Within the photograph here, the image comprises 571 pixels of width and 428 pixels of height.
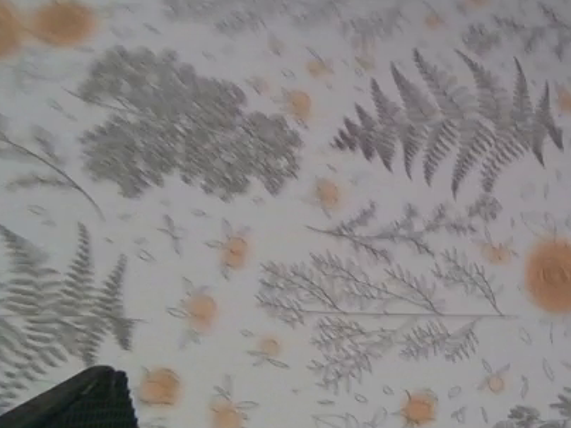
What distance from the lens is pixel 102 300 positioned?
1.125ft

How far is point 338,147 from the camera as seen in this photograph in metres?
0.37

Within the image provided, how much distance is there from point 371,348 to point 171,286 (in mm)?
113

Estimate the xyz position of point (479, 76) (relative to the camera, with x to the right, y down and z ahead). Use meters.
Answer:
(0.129, -0.091, 0.386)

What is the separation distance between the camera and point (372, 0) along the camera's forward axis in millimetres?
393

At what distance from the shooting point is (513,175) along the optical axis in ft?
1.22

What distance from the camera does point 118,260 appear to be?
0.35 metres

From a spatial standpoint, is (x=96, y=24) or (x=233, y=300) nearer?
(x=233, y=300)

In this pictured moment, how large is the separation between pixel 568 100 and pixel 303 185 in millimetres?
194

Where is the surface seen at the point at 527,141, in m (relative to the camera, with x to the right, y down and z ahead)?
(0.159, -0.047, 0.377)

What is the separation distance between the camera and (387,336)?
34.6cm

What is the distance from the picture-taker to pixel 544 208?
36.8cm

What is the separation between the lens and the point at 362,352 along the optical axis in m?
0.34

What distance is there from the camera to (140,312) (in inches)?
13.48

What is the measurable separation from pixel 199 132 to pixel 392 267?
13.6 centimetres

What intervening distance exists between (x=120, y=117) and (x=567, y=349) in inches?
11.65

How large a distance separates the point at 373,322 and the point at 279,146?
11.7 centimetres

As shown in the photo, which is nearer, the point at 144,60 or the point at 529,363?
the point at 529,363

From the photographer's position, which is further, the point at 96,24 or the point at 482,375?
the point at 96,24

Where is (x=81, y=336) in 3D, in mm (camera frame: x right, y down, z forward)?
(-100, 62, 338)

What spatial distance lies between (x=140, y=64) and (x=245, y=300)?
0.493ft
